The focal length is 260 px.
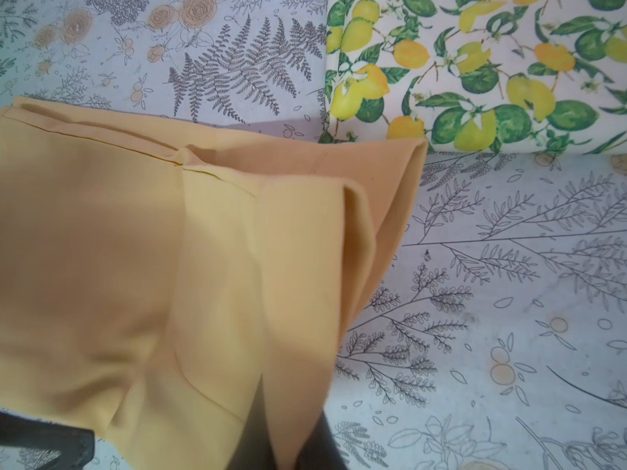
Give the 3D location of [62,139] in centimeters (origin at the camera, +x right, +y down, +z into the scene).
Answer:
(-23.1, -8.2, 21.8)

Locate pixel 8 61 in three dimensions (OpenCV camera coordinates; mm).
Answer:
(-351, -186, 264)

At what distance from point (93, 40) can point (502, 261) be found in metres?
0.42

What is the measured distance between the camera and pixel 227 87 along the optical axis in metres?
0.23

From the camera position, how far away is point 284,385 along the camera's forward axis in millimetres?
82

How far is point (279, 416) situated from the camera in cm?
7.0

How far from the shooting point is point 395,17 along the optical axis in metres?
0.18

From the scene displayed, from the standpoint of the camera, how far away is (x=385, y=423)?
17.5 centimetres

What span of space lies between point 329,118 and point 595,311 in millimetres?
195

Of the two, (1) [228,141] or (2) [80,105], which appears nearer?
(1) [228,141]

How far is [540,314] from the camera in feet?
0.58

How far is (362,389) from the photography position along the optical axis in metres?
0.18

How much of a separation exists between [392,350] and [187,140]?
0.704 feet

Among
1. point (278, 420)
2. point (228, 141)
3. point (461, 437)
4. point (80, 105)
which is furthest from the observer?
point (80, 105)

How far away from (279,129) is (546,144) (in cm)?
17.7

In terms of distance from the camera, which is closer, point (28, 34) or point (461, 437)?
point (461, 437)

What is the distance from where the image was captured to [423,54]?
184 mm

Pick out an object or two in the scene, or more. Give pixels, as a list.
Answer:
- plain mustard-tan skirt [78,244]
